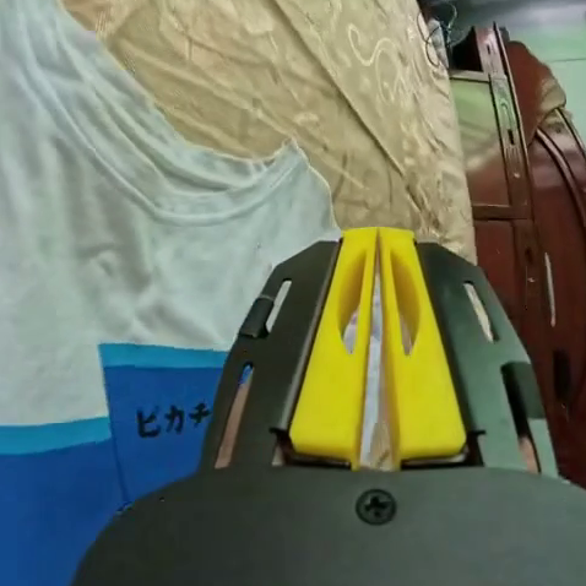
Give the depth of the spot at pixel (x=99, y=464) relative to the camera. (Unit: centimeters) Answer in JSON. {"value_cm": 30}
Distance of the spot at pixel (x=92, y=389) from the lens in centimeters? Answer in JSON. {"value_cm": 32}
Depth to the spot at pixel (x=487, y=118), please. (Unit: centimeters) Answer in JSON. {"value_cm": 211}
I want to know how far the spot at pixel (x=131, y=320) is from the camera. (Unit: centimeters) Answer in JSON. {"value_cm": 37}
